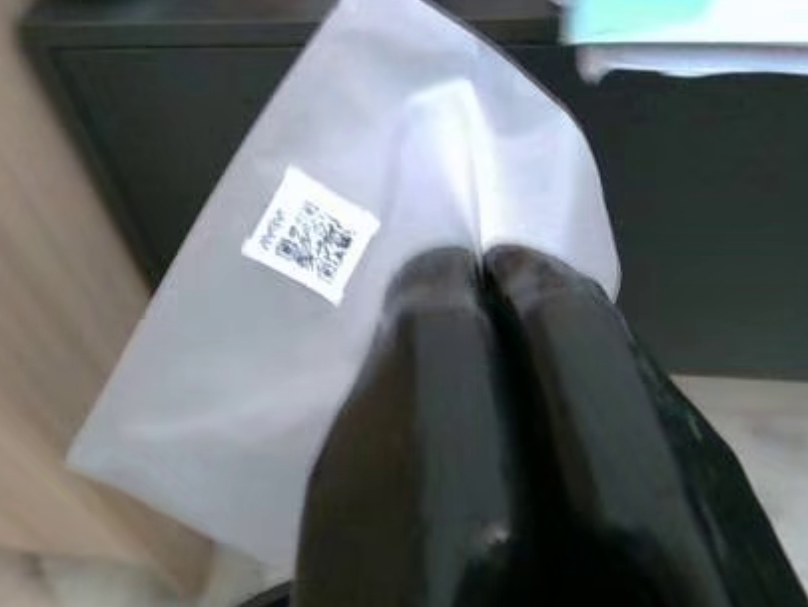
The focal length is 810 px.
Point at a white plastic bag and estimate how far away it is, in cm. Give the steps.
Pixel: (344, 308)
Endpoints: (220, 543), (521, 75)
Apparent size = √((521 - 220)² + (543 - 75)²) = 556 px
Actual size ≈ 8.3 cm
Depth = focal length × actual size / apparent size = 810 × 8.3 / 556 = 12.1 cm
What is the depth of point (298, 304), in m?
0.110
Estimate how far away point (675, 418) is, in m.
0.064
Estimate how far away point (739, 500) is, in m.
0.063
